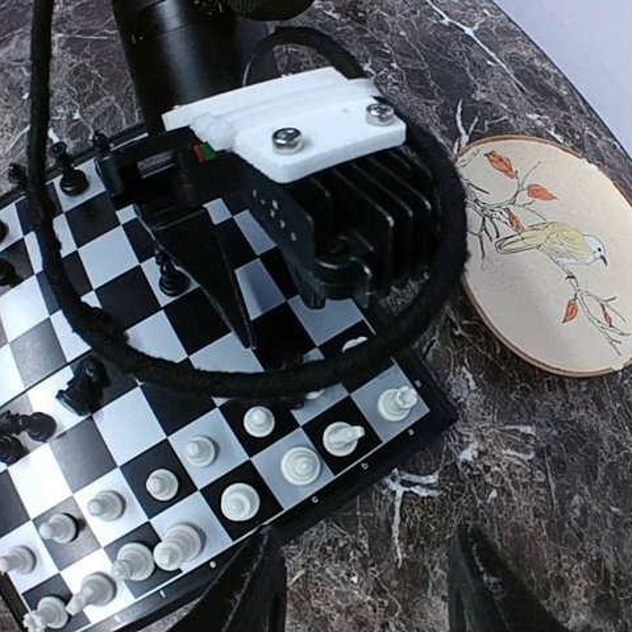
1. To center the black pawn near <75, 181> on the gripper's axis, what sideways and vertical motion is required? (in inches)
Left 7.4in / up 2.5in.
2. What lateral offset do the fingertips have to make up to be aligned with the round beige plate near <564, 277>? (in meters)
Right 0.143m.
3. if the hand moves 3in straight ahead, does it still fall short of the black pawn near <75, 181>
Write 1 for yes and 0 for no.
1
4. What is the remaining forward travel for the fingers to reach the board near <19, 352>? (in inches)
4.5in.
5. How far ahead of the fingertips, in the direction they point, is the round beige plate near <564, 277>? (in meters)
0.228m.
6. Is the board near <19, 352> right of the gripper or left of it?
Left.
